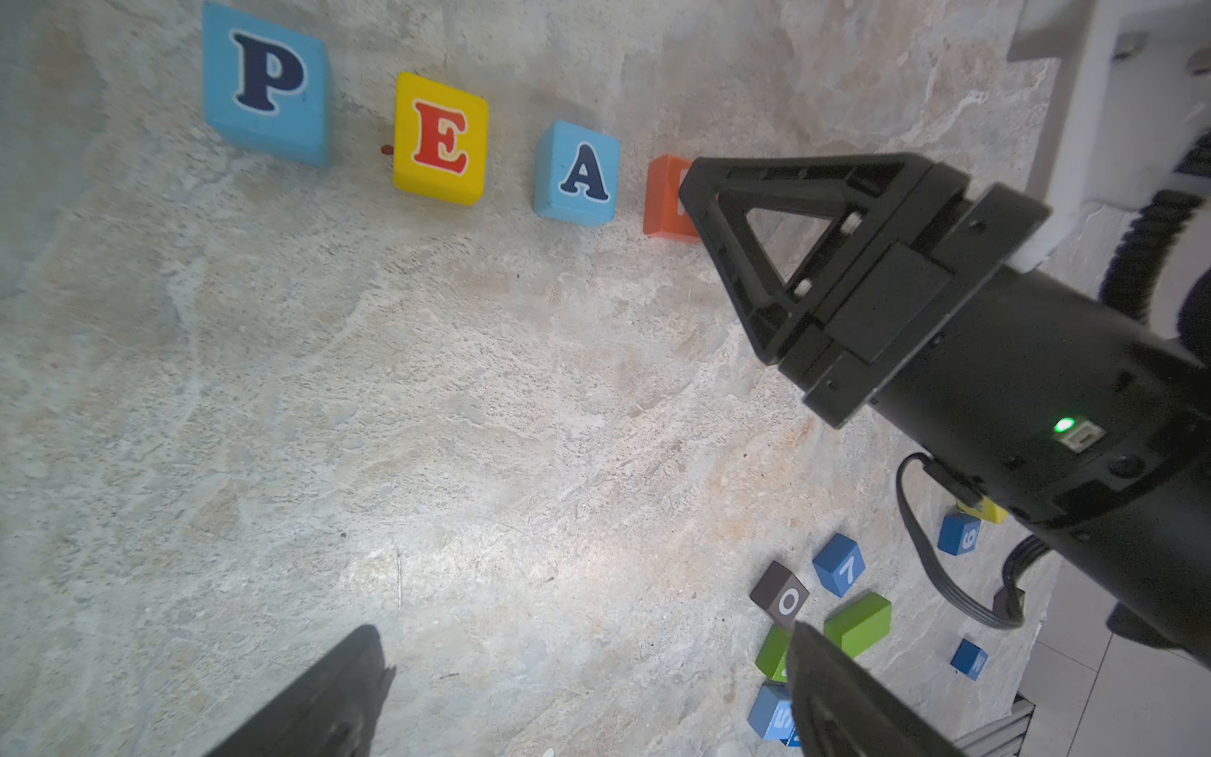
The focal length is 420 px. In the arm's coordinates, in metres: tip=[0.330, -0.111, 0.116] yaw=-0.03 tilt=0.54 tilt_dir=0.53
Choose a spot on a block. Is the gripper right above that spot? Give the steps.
Block: pixel (578, 175)
Going straight down, the gripper lands at: (482, 478)
Error right in the picture ≈ 0.038 m
Error up in the picture ≈ 0.115 m
Picture right, in the arm's axes = (cos(yaw), sin(yaw)) = (cos(-0.03), sin(-0.03)) = (1.000, -0.030)
Picture up, in the arm's axes = (-sin(yaw), cos(yaw)) = (0.030, 1.000)
Move = error right × picture right + error up × picture up = 0.038 × (1.000, -0.030) + 0.115 × (0.030, 1.000) = (0.041, 0.114) m
New position = tip + move = (0.330, -0.111) + (0.041, 0.114) = (0.371, 0.003) m
Distance to move = √(0.041² + 0.114²) = 0.121 m
Lined up (within 0.02 m)? 0.121 ≥ 0.02, so no
